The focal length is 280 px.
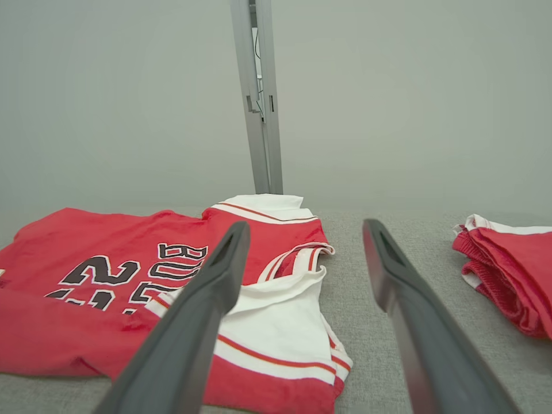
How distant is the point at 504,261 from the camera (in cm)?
22.7

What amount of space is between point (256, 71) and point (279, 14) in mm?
120

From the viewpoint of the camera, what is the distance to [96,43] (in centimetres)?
66.2

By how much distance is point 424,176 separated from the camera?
25.69 inches

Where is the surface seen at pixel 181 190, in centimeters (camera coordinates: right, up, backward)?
(-26.0, 4.5, -80.8)

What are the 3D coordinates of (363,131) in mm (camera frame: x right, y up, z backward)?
(201, 172, -635)

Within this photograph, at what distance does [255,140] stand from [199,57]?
216mm

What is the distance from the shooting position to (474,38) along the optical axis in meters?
0.508

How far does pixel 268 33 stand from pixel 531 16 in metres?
0.501

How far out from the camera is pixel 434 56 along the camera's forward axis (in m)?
0.537

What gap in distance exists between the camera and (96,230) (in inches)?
15.79

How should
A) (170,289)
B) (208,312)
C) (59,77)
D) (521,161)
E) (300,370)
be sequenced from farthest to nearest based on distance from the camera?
(59,77) > (521,161) > (170,289) > (300,370) > (208,312)

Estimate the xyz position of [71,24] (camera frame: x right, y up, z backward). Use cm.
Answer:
(-46.5, 41.5, -65.2)

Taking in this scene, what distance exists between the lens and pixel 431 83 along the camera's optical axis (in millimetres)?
560

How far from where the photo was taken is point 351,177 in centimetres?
69.2

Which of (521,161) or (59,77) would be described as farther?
(59,77)

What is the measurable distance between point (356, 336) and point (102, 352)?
0.624ft

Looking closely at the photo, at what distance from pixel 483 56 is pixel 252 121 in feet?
1.627

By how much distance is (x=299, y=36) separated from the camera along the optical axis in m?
0.574

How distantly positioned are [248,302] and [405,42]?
57.3 cm

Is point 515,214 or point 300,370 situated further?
point 515,214

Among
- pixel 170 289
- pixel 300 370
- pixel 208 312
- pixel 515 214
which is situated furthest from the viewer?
pixel 515 214
